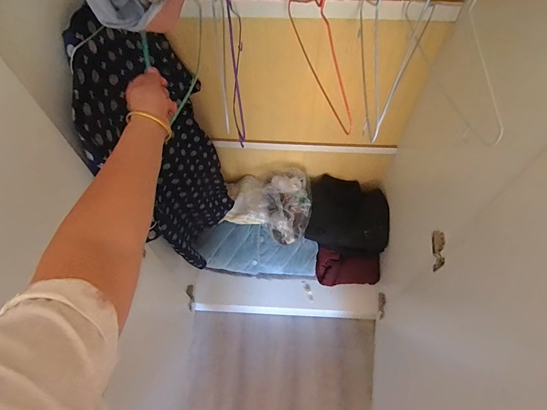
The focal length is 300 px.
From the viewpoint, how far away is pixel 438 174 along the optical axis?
856 millimetres

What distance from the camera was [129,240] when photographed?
330 millimetres

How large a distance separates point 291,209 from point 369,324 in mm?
575

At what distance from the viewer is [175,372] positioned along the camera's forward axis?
3.571 feet

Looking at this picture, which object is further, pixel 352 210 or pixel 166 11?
pixel 352 210

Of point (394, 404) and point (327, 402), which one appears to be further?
point (327, 402)

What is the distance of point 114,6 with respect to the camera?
36.9 cm

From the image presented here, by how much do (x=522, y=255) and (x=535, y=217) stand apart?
12.4 cm

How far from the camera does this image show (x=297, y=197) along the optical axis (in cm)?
110.8

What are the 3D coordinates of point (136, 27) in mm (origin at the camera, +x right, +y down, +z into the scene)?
(-179, -233, 397)

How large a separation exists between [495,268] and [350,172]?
59.5 centimetres

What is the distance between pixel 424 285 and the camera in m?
0.91

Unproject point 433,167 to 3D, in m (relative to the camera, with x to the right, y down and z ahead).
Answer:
(0.471, -0.111, 0.890)

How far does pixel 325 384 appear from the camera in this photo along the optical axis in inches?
46.27

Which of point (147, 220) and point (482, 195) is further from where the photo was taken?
point (482, 195)

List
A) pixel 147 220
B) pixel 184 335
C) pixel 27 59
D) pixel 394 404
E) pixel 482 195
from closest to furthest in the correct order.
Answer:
1. pixel 147 220
2. pixel 27 59
3. pixel 482 195
4. pixel 394 404
5. pixel 184 335

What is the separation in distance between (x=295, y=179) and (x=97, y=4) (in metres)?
0.85

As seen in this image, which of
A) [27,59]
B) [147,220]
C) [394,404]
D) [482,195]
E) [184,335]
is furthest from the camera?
[184,335]

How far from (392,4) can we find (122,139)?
68.8 centimetres

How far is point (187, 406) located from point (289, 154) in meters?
1.03

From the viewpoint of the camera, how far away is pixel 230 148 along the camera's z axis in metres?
1.14

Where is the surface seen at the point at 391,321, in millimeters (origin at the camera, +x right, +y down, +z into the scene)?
(406, 402, 1042)

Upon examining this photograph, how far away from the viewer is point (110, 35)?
1.848 feet
